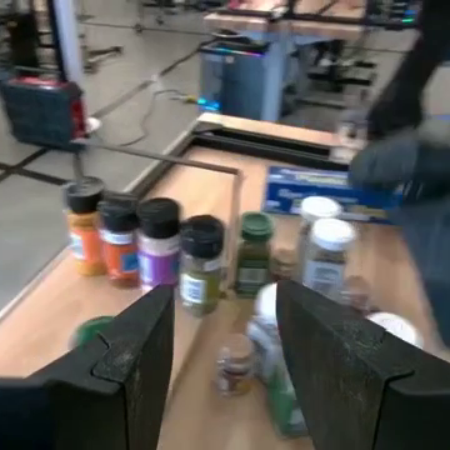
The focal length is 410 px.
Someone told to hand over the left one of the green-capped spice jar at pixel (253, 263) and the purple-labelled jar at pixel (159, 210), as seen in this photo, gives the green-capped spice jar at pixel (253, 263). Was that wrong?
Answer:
yes
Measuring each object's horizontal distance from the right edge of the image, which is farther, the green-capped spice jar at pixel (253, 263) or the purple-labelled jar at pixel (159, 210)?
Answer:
the purple-labelled jar
